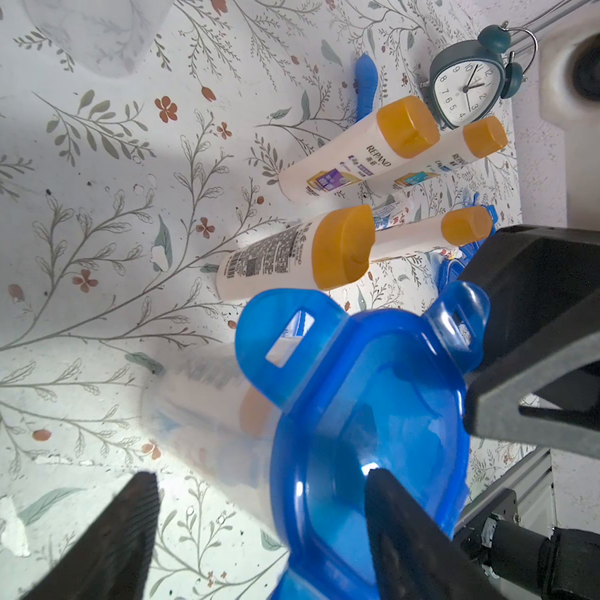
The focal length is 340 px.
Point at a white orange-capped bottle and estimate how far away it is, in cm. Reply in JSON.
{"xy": [394, 134], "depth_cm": 21.0}
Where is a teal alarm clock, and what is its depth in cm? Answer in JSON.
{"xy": [470, 73], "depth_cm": 41.3}
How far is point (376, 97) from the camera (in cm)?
36.6
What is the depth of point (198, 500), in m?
0.219
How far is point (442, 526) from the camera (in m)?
0.082
